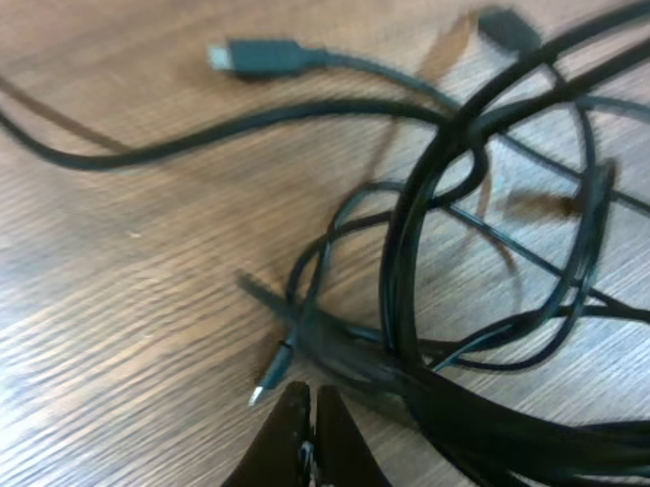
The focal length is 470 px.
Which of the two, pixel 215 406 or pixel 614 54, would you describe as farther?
pixel 614 54

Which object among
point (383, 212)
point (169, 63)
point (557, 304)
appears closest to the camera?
point (169, 63)

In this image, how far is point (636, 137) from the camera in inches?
8.74

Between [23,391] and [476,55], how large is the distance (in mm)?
203

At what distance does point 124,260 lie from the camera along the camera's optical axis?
14.9cm

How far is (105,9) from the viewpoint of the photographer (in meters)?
0.149

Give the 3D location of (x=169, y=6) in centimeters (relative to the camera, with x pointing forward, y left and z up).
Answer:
(15.5, 5.2, 7.9)

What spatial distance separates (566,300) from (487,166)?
0.224ft

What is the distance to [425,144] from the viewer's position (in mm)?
185

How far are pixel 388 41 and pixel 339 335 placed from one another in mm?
113

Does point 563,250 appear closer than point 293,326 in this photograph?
No

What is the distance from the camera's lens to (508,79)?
0.636ft

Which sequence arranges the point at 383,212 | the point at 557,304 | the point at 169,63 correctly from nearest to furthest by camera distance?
the point at 169,63
the point at 383,212
the point at 557,304

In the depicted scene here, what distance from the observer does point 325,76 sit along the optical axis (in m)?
0.173

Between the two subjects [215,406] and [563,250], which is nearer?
[215,406]

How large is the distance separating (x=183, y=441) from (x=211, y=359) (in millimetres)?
27

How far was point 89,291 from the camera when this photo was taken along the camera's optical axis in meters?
0.145

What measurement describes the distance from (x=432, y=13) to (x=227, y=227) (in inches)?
4.68

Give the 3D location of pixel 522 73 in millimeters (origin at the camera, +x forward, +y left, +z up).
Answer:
(197, -83, 71)

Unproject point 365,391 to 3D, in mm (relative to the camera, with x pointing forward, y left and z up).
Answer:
(174, -15, -55)

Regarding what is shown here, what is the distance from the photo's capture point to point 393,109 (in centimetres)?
18.1

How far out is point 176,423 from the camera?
15.2 centimetres

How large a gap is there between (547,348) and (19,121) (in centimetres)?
21.3
